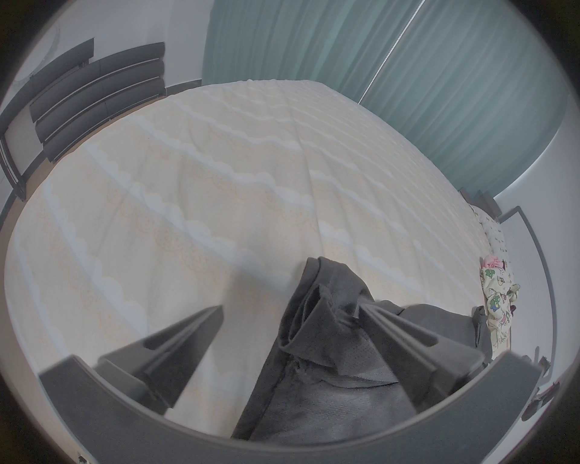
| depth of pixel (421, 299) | 159mm |
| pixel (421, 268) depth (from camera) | 188mm |
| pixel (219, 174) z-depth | 153mm |
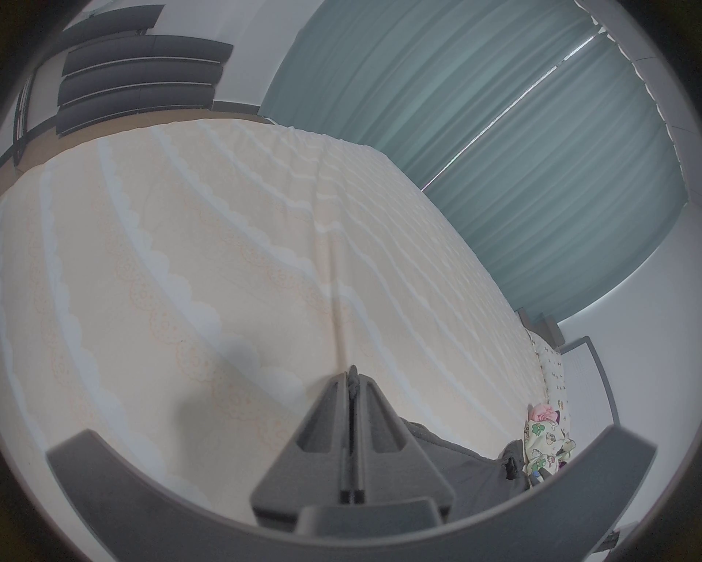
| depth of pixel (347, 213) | 301mm |
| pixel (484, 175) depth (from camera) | 999mm |
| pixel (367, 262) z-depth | 257mm |
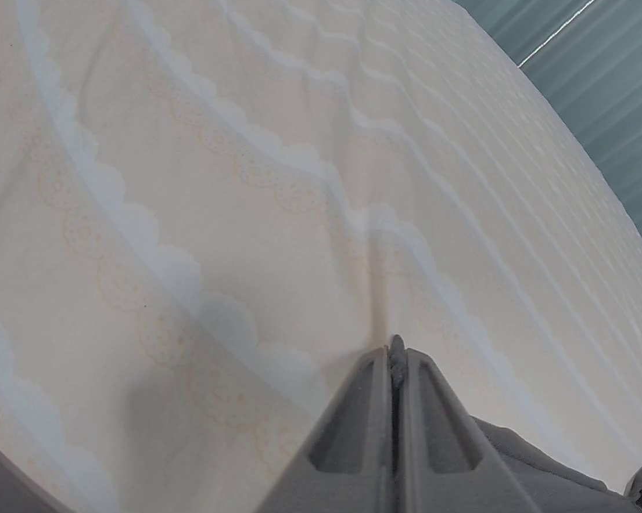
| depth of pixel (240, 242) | 148mm |
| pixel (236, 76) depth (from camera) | 187mm |
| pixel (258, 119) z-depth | 181mm |
